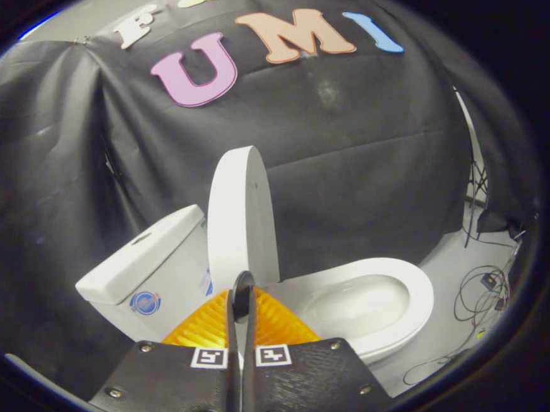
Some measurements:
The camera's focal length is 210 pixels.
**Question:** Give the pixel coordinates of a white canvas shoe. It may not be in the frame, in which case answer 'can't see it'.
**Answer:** can't see it

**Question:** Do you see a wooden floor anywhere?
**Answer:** no

